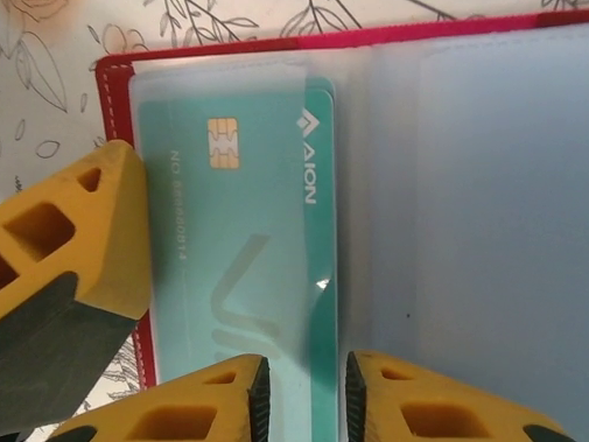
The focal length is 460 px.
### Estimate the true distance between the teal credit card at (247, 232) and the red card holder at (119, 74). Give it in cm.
5.6cm

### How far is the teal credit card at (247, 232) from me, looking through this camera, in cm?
10.5cm

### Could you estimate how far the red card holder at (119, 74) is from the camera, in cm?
12.0cm

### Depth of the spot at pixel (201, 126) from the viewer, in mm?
104mm

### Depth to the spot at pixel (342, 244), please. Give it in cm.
10.1cm

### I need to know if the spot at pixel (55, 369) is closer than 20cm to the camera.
Yes

